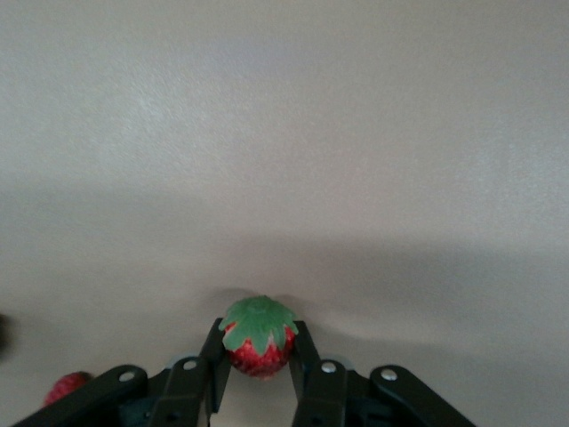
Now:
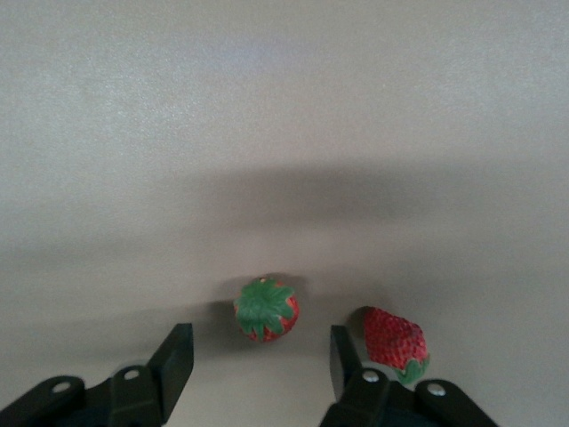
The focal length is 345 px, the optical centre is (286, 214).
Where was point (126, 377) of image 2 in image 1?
on the gripper
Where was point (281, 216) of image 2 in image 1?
[3, 253]
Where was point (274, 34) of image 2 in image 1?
[26, 75]
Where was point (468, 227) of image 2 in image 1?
[198, 317]
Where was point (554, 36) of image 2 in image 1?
[315, 135]
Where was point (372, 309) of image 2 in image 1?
[77, 378]
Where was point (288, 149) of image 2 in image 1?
[21, 188]
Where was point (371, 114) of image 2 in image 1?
[108, 172]
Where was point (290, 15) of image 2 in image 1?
[44, 61]
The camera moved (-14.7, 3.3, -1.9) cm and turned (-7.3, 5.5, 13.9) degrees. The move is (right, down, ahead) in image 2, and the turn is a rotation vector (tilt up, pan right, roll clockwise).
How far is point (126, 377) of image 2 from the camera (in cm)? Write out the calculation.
In image 1: it moves with the camera, so can't triangulate
Depth by eye ≈ 11.0 cm
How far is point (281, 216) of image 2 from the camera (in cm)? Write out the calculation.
In image 1: (3, 253)
Lens distortion: small
Corrected for the turn = (3, 253) rotated by (7.3, -5.5, -13.9) degrees = (-36, 286)
Shift in x = -36 - 281 = -317 px
Pixels from centre = -36 - 286 = -322 px
Depth = (focal length × move right - pixels from centre × move ahead) / shift = (345 × (-14.7) - (-322) × (-1.9)) / (-317) = (-5071.5 - 611.8) / (-317) = -5683.3 / (-317) = 17.9 cm
